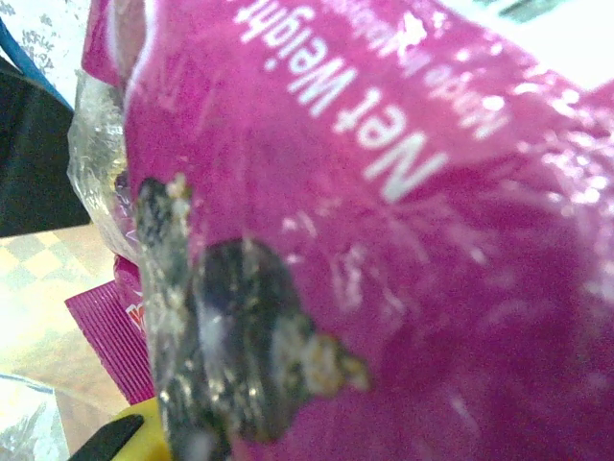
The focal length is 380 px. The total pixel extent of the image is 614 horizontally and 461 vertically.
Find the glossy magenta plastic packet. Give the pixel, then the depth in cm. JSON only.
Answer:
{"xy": [432, 240], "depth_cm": 5.5}

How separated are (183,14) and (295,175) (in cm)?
3.9

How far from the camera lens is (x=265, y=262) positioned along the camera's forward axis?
0.060 m

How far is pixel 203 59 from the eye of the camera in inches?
2.66

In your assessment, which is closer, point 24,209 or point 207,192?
point 207,192

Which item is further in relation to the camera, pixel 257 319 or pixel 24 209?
pixel 24 209

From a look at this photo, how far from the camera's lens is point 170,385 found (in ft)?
0.217

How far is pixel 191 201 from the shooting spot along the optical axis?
0.067 meters

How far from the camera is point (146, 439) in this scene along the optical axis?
0.188 feet

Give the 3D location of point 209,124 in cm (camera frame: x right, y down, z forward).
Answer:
(-1.8, -1.9, 6.7)

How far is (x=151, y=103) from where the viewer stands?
73mm

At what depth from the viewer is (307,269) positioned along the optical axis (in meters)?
0.058

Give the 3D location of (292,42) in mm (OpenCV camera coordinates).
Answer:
(-3, -32, 63)

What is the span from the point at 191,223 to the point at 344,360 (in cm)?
3.5

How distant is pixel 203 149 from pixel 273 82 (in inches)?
0.67

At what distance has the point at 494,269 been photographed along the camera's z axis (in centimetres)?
5.3
